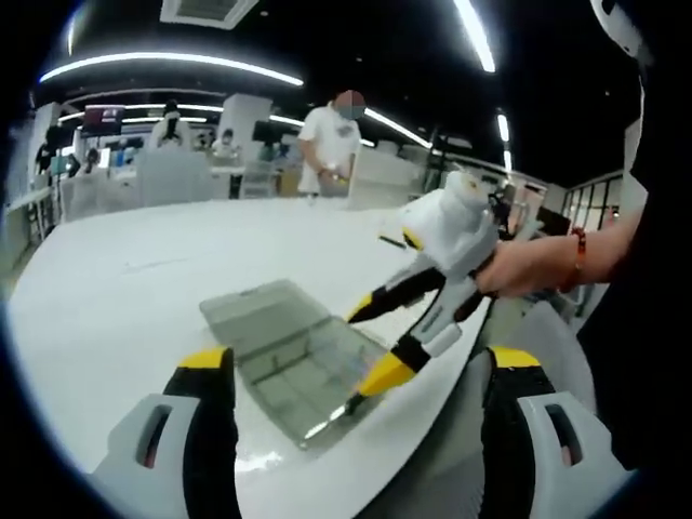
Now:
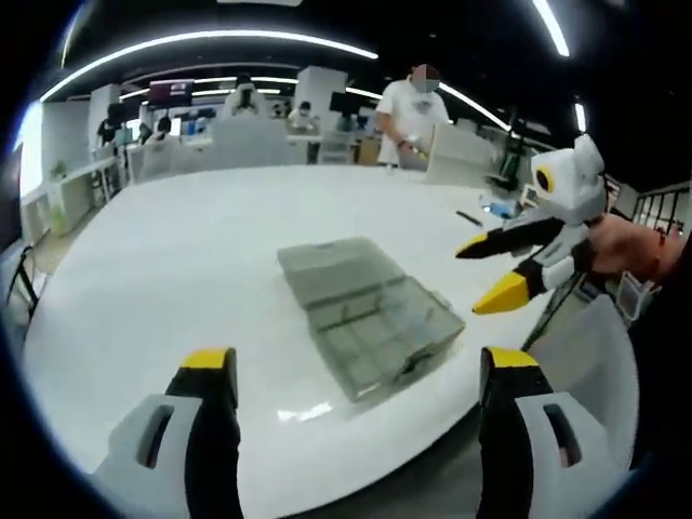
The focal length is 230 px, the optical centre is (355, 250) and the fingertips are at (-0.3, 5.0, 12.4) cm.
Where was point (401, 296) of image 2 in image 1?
[330, 337]
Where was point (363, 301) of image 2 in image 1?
[292, 347]
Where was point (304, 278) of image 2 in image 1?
[229, 329]
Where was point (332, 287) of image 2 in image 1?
[259, 337]
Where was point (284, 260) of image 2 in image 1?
[208, 311]
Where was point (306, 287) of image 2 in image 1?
[233, 339]
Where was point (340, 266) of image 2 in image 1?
[264, 313]
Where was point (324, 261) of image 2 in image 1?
[248, 309]
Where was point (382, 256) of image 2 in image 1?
[305, 299]
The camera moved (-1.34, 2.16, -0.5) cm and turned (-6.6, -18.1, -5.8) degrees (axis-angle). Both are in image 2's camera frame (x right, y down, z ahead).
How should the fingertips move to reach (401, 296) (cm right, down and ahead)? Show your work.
Same point in image 1: (330, 337)
Lens distortion: too large to triangulate
Depth ≈ 33.9 cm
Right of the camera ≈ 7.0 cm
Down from the camera ≈ 7.0 cm
From the fingertips = (right, down, depth) − fingertips = (7.0, 7.0, 33.9) − (-0.3, 5.0, 12.4) = (7.3, 2.0, 21.5) cm
Between the fingers? no
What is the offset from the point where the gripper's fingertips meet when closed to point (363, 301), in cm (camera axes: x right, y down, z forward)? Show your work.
Same point in image 1: (292, 347)
Lens distortion: too large to triangulate
Depth ≈ 30.0 cm
Right of the camera = (x − centre x) × depth ÷ focal length = (363 − 355) × 30.0 ÷ 230 = 1.0 cm
Down from the camera = (y − centre y) × depth ÷ focal length = (301 − 250) × 30.0 ÷ 230 = 6.7 cm
From the fingertips = (right, down, depth) − fingertips = (1.0, 6.7, 30.0) − (-0.3, 5.0, 12.4) = (1.3, 1.7, 17.6) cm
Between the fingers? no
